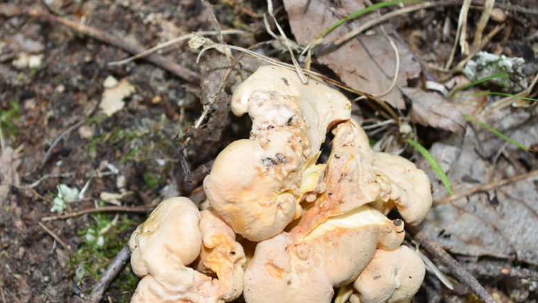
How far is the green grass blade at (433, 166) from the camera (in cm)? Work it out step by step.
Edges: (408, 137), (452, 192)
Real size: about 3.9 cm
Size in pixels = sqrt((452 - 408)^2 + (192 - 137)^2) = 70 px
Focal length: about 840 px
Distance = focal length * real size / size in pixels = 840 * 3.9 / 70 = 46.8 cm
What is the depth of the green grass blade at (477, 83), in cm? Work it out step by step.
Edges: (450, 92), (497, 75)
Real size: about 3.0 cm
Size in pixels = sqrt((497 - 450)^2 + (92 - 75)^2) = 50 px
Distance = focal length * real size / size in pixels = 840 * 3.0 / 50 = 50.4 cm
